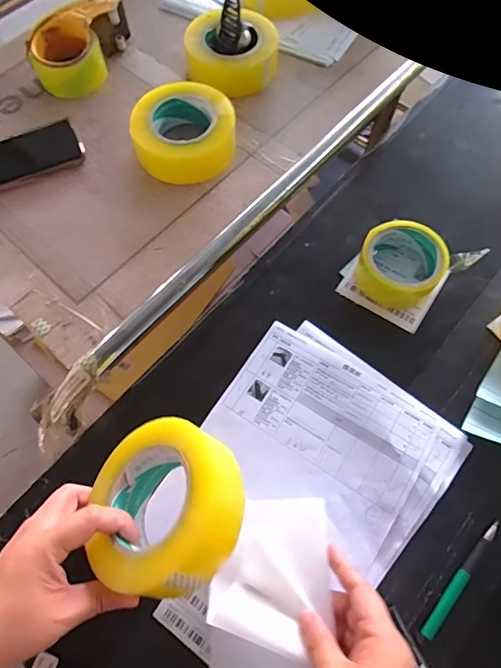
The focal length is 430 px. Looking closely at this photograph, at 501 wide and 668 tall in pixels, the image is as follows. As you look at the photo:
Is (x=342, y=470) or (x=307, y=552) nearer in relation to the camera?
(x=307, y=552)

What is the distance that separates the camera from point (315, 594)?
36.1cm

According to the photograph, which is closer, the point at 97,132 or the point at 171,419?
the point at 171,419

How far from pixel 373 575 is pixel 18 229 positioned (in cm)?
54.2

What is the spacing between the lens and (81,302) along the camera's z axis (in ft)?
1.588

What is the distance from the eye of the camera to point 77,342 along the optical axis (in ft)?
1.531

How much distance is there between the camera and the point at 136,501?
0.381 m

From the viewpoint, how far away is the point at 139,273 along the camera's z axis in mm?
504

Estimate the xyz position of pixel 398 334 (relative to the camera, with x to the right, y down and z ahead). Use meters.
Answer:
(0.173, 0.001, 0.511)

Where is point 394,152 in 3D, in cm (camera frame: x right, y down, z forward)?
(20.4, -25.7, 61.8)

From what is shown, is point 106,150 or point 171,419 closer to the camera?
point 171,419

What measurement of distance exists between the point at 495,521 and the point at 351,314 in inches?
10.00

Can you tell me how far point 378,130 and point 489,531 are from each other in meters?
0.545

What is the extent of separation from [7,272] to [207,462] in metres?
0.343

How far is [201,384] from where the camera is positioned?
48.2 cm

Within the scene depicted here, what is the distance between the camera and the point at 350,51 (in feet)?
2.144

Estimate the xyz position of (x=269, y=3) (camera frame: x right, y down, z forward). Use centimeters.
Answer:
(2.9, -50.4, 66.0)

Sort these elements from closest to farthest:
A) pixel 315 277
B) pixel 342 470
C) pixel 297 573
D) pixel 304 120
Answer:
1. pixel 297 573
2. pixel 342 470
3. pixel 315 277
4. pixel 304 120

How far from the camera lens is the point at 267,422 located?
1.522 feet

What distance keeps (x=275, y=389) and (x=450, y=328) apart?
218 millimetres

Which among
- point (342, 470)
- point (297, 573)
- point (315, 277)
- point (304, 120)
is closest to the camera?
point (297, 573)

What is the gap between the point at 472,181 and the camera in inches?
23.74

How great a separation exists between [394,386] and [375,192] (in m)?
0.269
